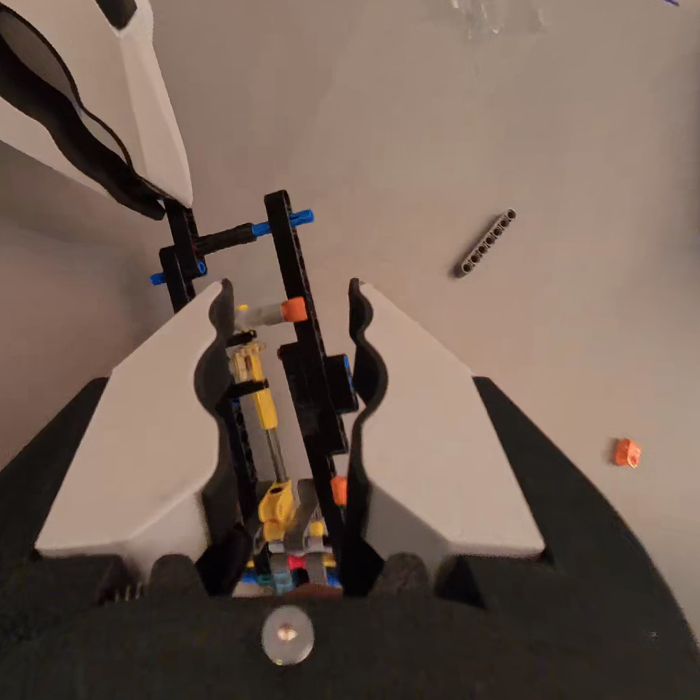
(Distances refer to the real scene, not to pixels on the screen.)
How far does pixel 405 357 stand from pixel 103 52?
0.11m

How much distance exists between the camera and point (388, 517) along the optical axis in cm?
7.2

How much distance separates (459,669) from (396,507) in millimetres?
23

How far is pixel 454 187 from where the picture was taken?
0.906 feet

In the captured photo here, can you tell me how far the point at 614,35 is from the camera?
1.132ft

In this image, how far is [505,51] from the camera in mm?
308

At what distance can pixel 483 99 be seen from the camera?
11.60 inches

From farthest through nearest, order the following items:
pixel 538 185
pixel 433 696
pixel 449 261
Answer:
pixel 538 185
pixel 449 261
pixel 433 696

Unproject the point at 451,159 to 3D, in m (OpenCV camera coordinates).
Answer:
(0.060, -0.119, 0.279)

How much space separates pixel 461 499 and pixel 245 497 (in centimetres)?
11.6

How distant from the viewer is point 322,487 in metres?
0.17

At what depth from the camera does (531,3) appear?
323 mm

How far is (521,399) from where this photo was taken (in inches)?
10.58

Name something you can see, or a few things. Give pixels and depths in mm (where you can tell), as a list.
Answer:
- table (336, 55): 262 mm
- chassis (282, 399)

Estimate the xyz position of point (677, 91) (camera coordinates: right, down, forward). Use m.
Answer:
(0.240, -0.195, 0.357)

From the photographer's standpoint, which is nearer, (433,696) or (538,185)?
(433,696)

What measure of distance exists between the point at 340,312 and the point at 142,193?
117 mm

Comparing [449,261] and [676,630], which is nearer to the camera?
[676,630]
